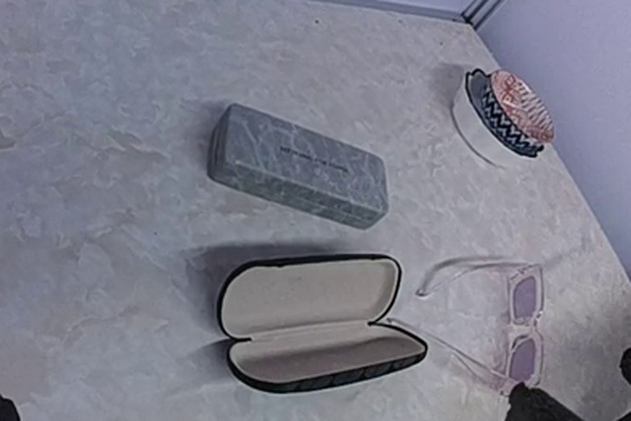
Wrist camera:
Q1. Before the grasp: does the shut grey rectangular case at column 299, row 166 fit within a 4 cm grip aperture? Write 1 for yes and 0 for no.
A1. 0

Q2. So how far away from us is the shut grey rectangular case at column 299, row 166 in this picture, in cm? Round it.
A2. 48

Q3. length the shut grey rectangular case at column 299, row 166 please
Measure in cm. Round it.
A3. 17

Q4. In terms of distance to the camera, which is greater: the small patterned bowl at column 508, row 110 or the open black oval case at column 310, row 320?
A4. small patterned bowl

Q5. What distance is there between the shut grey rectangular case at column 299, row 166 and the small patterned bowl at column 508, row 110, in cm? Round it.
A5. 33

